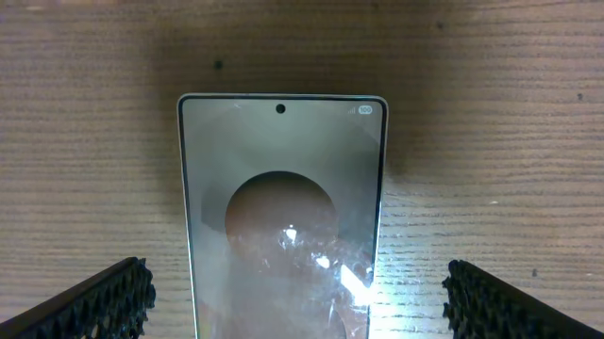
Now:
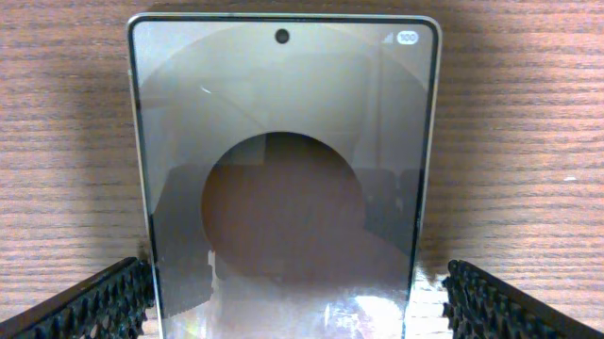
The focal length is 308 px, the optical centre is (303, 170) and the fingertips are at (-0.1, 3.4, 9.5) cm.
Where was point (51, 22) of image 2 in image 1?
[126, 95]
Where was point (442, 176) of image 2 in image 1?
[397, 200]
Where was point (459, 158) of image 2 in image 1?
[409, 187]
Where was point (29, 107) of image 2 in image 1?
[109, 151]
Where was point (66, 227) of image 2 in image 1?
[129, 233]
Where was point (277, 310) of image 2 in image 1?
[277, 297]
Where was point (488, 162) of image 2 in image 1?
[431, 190]
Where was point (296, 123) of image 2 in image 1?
[290, 165]
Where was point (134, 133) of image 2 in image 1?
[180, 169]
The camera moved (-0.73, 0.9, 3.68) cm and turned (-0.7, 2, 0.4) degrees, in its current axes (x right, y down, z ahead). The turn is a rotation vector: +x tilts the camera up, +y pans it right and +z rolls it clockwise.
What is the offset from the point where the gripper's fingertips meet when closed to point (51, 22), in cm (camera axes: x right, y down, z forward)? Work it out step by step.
Same point in image 1: (126, 95)
Lens distortion: small
With the camera's turn undone = (126, 95) rotated by (0.7, -2, -0.4) degrees = (110, 91)
Parallax in y = 91 − 22 = 69 px
Pixels from centre = 91 − 170 = -79 px
Depth = (focal length × move down − pixels from centre × move ahead) / parallax = (308 × 0.9 − (-79) × 3.68) / 69 = (277.2 − (-290.72)) / 69 = 567.92 / 69 = 8.2 cm
Right of the camera ≈ -6.9 cm
Down from the camera ≈ -4.0 cm
Offset = (right, down, depth) − fingertips = (-6.9, -4.0, 8.2) − (-0.1, 3.4, 9.5) = (-6.8, -7.4, -1.3) cm
Would the fingertips close on that exact spot? no
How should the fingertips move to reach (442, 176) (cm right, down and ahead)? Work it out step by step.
Same point in image 1: (397, 200)
Lens distortion: small
With the camera's turn undone = (397, 200) rotated by (0.7, -2, -0.4) degrees = (385, 195)
Parallax in x = 385 − 442 = -57 px
Pixels from centre = 385 − 303 = 82 px
Depth = (focal length × move right − pixels from centre × move ahead) / parallax = (308 × (-0.73) − 82 × 3.68) / (-57) = (-224.84 − 301.76) / (-57) = -526.6 / (-57) = 9.2 cm
Right of the camera = (x − centre x) × depth / focal length = (442 − 303) × 9.2 / 308 = 4.2 cm
Down from the camera = (y − centre y) × depth / focal length = (176 − 170) × 9.2 / 308 = 0.2 cm
Offset = (right, down, depth) − fingertips = (4.2, 0.2, 9.2) − (-0.1, 3.4, 9.5) = (4.3, -3.2, -0.3) cm
Would the fingertips close on that exact spot? no
